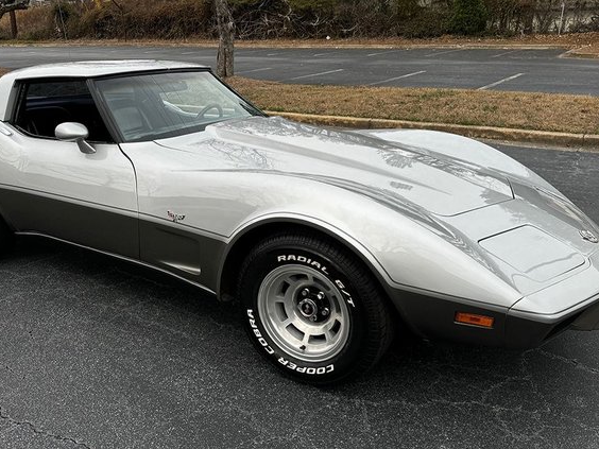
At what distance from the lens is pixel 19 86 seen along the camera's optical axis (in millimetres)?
3850

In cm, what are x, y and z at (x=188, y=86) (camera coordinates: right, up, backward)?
(-71, 88, -391)

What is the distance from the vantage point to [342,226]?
2496 millimetres

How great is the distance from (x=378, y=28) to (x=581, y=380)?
2913 centimetres

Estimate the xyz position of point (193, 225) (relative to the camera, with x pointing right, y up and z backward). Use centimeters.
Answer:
(-51, -1, -291)

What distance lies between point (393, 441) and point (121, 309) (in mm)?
1801

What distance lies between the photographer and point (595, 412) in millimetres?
2608

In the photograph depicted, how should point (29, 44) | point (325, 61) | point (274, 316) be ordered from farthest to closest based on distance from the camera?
point (29, 44) > point (325, 61) > point (274, 316)

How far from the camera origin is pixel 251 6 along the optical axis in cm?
3301

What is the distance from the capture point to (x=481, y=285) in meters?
2.30

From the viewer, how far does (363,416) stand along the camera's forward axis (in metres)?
2.55

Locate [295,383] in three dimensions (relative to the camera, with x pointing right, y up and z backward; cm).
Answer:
(-2, -73, -278)

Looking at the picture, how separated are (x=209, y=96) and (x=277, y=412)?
221 centimetres

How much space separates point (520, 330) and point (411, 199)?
75cm

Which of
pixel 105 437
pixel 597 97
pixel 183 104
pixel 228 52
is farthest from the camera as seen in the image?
pixel 228 52

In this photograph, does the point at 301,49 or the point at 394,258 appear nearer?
the point at 394,258

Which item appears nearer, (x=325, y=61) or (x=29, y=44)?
(x=325, y=61)

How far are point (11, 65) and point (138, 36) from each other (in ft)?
58.4

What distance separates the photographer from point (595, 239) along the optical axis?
289 cm

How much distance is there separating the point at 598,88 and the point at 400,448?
11.7m

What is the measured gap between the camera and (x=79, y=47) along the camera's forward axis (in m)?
32.1

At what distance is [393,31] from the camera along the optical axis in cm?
2964

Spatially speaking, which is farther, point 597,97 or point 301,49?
point 301,49
